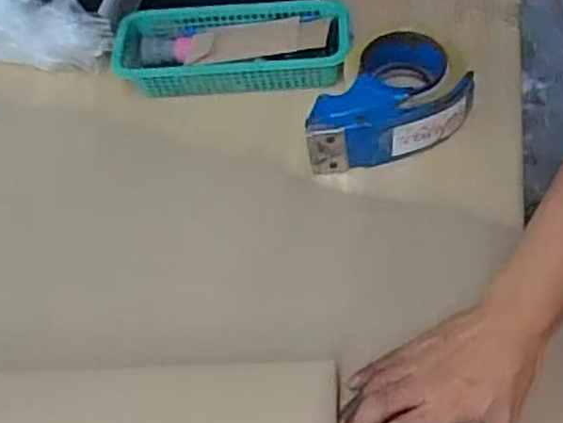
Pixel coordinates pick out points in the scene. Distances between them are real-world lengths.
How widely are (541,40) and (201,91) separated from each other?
0.41 metres

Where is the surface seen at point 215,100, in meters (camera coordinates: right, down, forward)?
(-0.067, -0.114, 0.735)

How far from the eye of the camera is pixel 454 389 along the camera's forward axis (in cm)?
48.5

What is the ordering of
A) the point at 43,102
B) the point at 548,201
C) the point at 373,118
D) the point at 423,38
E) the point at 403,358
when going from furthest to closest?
the point at 43,102, the point at 423,38, the point at 373,118, the point at 403,358, the point at 548,201

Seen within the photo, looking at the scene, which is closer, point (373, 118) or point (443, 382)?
point (443, 382)

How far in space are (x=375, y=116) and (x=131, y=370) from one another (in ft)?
0.93

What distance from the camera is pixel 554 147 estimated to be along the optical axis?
2.832ft

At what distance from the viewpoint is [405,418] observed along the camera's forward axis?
0.49 meters

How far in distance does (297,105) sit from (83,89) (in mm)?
224

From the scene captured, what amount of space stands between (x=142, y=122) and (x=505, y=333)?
1.413 ft

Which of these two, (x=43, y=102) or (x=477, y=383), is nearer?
(x=477, y=383)

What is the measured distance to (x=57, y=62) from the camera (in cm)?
76.5

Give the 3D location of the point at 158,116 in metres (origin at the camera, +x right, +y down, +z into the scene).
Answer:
(-0.124, -0.098, 0.743)

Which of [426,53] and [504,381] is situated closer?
[504,381]

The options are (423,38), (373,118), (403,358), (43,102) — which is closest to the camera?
(403,358)

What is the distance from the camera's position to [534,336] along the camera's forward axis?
48.1cm

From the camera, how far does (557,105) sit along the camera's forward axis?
84.7 centimetres

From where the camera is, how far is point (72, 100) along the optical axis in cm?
75.8

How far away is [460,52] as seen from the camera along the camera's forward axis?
739 millimetres

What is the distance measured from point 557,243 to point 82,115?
19.09 inches

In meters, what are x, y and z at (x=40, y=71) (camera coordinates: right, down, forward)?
(-0.251, -0.148, 0.772)

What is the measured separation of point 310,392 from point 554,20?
23.02 inches

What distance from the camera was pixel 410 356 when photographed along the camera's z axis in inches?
20.37
